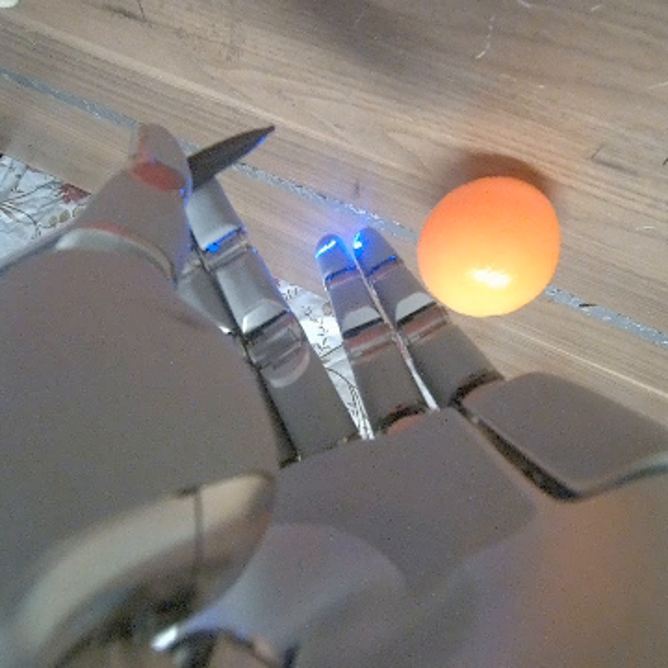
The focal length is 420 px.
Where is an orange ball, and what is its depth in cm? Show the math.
Location: (490, 242)
Opposite edges: (418, 246), (561, 246)
Size in the image = 561 - 418 = 143 px
Physical size ~ 7.5 cm
Distance = focal length * physical size / size in the image = 420 * 7.5 / 143 = 22.0 cm
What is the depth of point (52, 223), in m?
0.68
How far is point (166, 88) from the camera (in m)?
0.31
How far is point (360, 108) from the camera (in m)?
0.24
